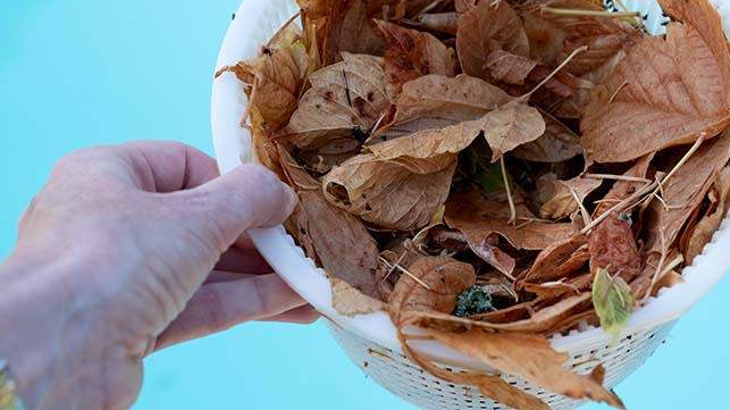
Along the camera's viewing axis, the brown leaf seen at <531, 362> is 47 cm out.
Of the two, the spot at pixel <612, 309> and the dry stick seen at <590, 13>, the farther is the dry stick seen at <590, 13>.
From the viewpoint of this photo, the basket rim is 49 cm away.
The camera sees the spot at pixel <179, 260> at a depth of 47 cm.
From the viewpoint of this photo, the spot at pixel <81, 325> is 45 cm away.
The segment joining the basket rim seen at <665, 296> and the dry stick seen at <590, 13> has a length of 12 cm.
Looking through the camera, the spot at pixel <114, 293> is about 45 cm away.
